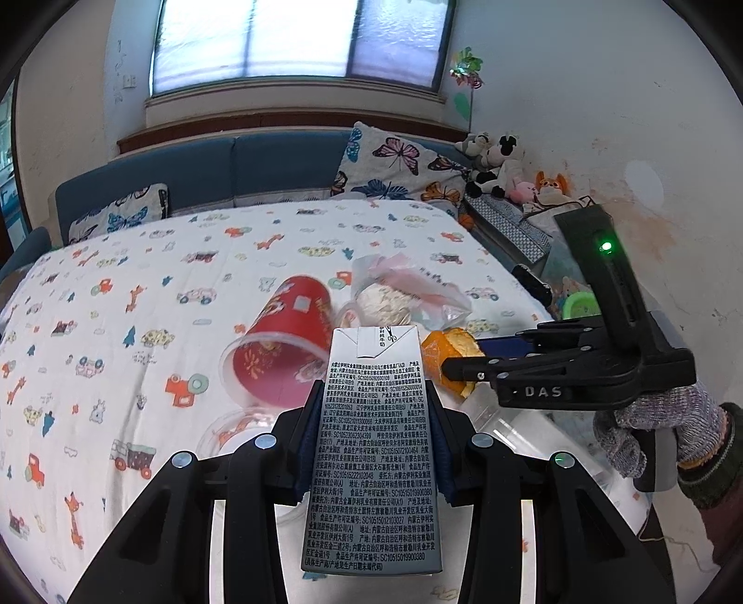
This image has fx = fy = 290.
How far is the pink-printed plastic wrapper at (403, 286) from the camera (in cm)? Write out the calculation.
Physical size ~ 13.4 cm
Edges: (352, 265), (469, 313)
Size in pixels = sqrt((469 - 352)**2 + (313 - 265)**2) = 126 px
Distance = focal length * physical size / size in pixels = 290 * 13.4 / 126 = 30.8 cm
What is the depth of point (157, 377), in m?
0.21
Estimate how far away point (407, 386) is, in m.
0.11
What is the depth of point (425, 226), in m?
0.51
